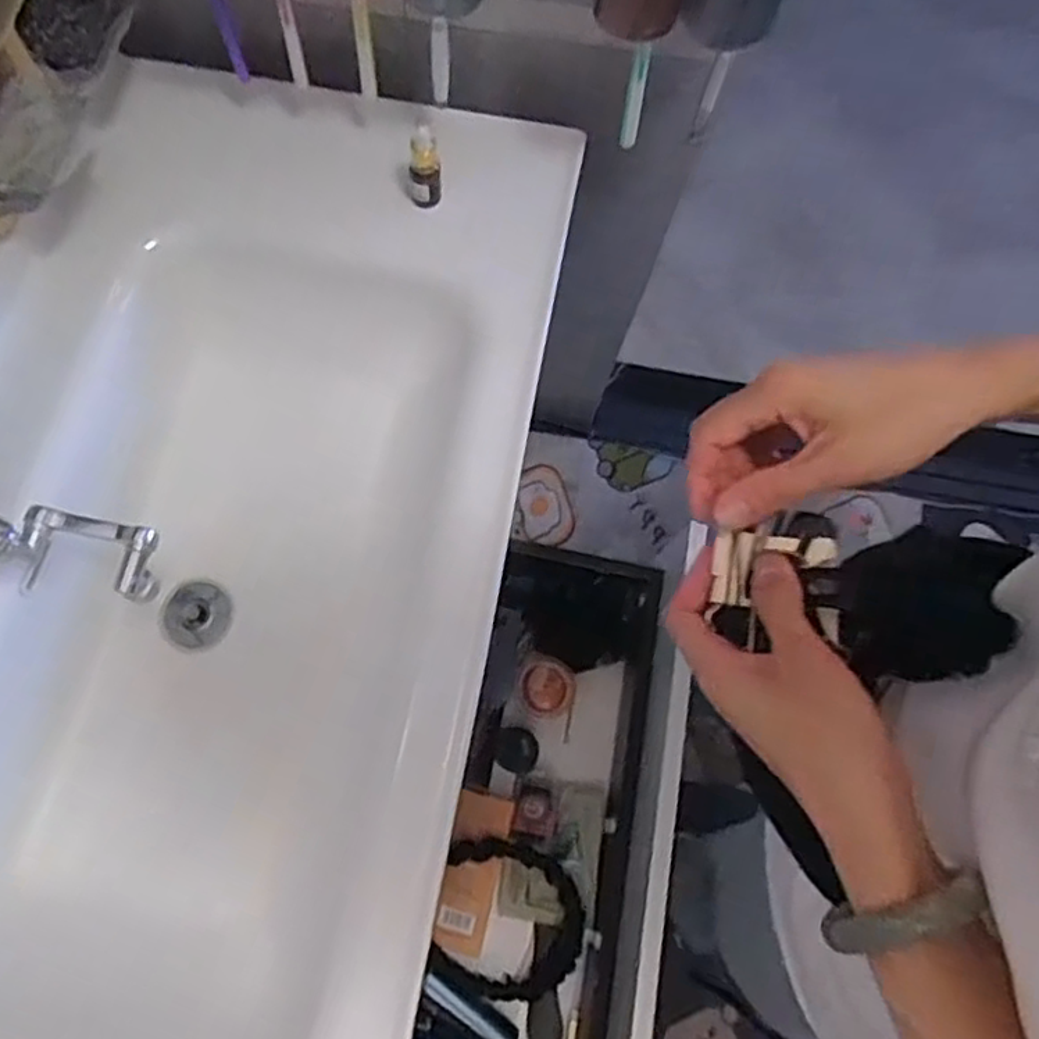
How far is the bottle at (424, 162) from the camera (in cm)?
73.2
